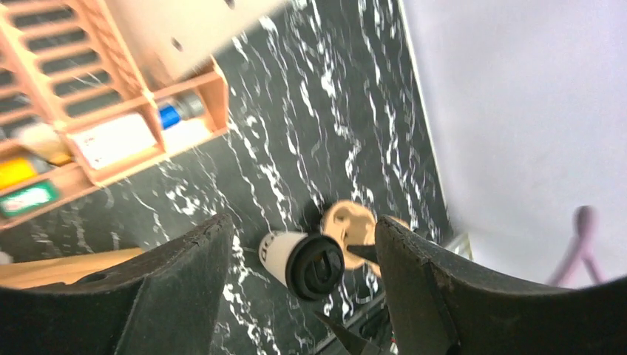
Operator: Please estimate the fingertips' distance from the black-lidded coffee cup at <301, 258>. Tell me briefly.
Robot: Measured from the fingertips, the black-lidded coffee cup at <301, 258> is 250 mm away.
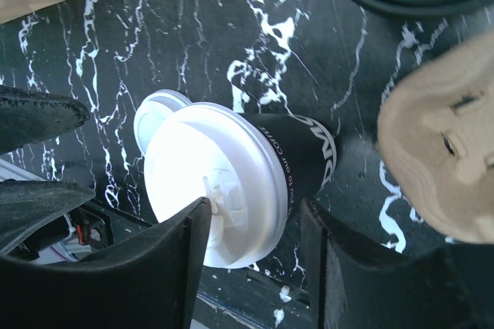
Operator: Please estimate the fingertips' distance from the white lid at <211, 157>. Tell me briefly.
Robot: Measured from the fingertips, the white lid at <211, 157> is 32 mm away.
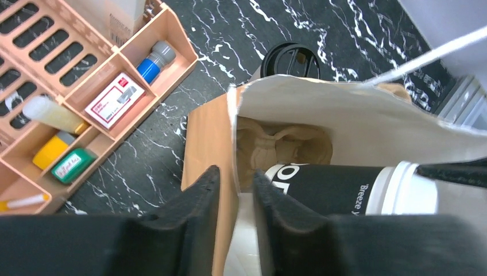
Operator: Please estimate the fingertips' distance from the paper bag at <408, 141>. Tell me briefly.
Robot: Measured from the fingertips, the paper bag at <408, 141> is 136 mm away.
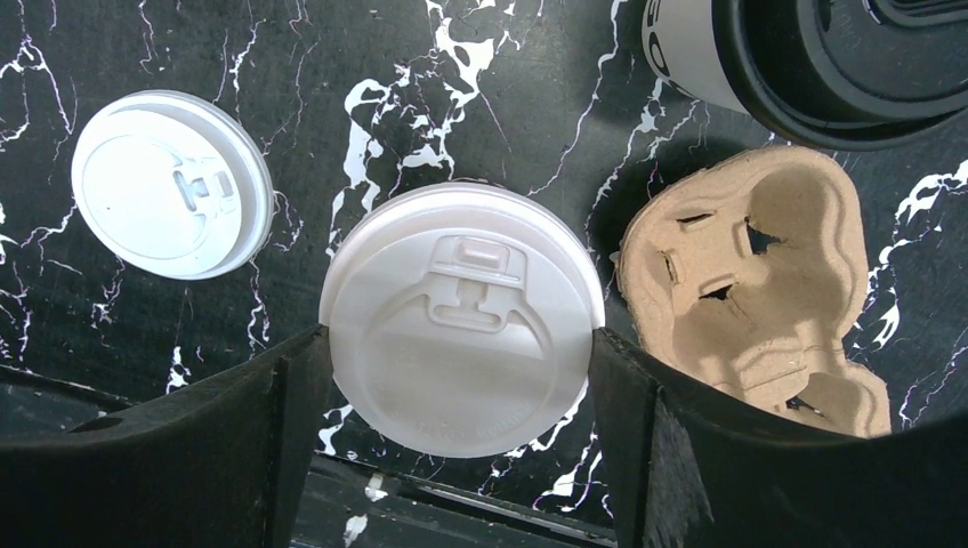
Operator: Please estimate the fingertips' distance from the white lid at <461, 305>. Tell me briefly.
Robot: Measured from the fingertips, the white lid at <461, 305> is 12 mm away.
